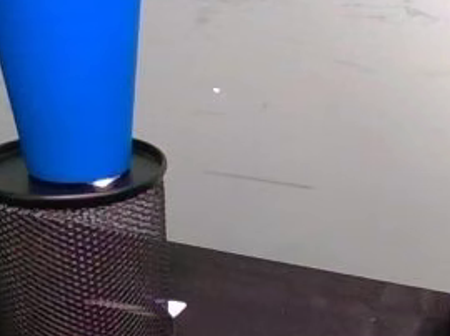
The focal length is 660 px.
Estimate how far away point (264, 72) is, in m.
0.659
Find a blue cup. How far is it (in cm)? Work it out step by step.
Pixel: (64, 22)
Opposite edges: (4, 74), (135, 74)
Apparent size = 135 - 4 = 131 px
Actual size: about 5.1 cm
Distance = focal length * actual size / apparent size = 660 * 5.1 / 131 = 25.7 cm
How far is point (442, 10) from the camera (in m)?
0.582
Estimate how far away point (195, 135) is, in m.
0.714
